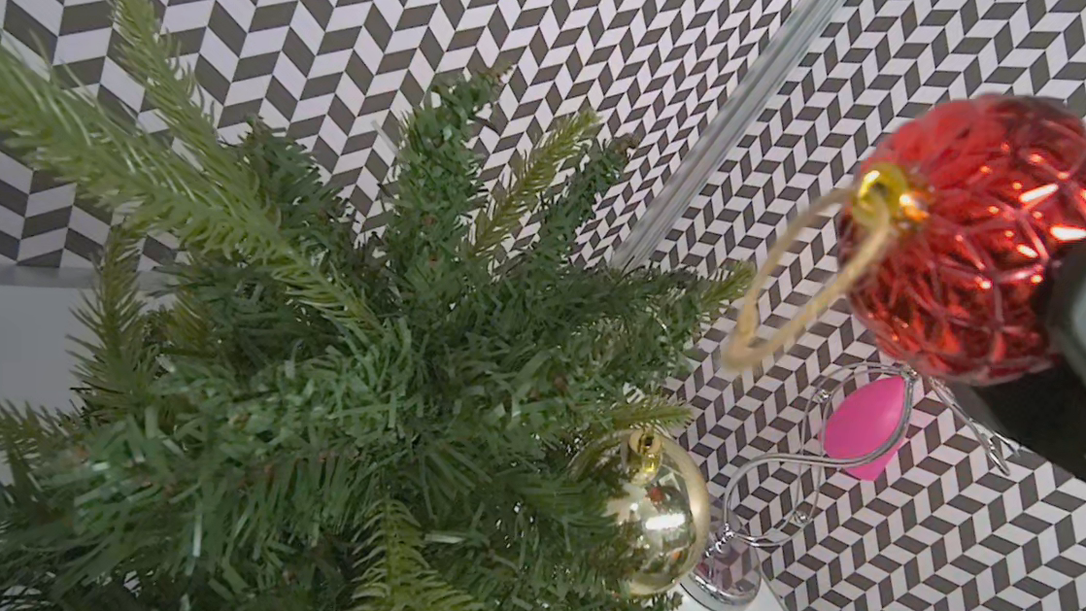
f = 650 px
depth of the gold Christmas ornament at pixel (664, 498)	225mm
